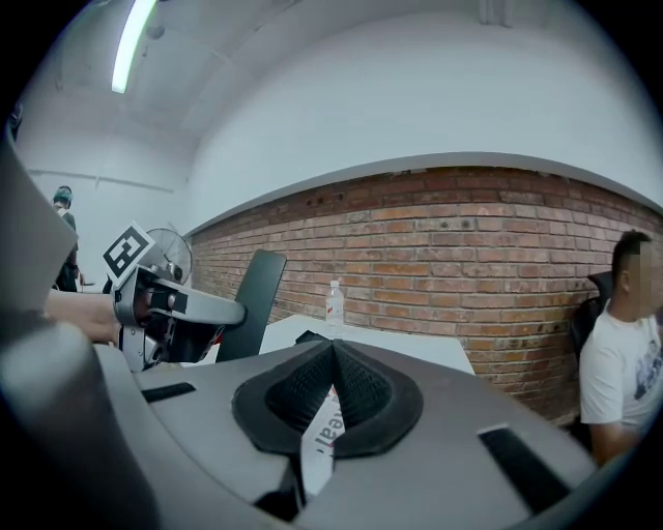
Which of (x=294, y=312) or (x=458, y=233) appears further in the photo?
(x=294, y=312)

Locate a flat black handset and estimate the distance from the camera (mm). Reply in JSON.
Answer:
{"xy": [259, 290], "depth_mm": 183}

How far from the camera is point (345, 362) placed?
89 mm

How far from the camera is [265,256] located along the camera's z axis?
204 mm

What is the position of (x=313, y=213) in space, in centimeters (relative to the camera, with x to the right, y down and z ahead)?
(-10.5, -27.4, 82.3)

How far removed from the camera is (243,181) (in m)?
0.932

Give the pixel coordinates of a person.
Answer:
(620,373)

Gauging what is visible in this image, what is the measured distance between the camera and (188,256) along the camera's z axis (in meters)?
1.921

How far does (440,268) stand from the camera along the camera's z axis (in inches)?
21.29

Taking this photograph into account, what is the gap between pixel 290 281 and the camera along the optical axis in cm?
89.6

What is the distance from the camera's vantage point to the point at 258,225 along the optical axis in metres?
1.052

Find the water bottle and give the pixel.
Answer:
(334, 303)

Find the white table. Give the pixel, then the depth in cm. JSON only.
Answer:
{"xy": [414, 347], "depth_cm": 48.8}

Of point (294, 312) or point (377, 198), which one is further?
point (294, 312)

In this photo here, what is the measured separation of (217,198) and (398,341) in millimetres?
1688

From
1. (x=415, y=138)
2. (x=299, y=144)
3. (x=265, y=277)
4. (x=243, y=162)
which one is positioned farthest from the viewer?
(x=243, y=162)

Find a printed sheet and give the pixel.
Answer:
(323, 440)

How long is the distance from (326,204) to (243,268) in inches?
32.95

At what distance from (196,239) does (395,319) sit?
256.9cm

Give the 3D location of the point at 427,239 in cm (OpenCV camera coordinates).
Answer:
(37.6, -9.8, 56.5)

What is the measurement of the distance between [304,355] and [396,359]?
0.054 m

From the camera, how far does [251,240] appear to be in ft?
3.590
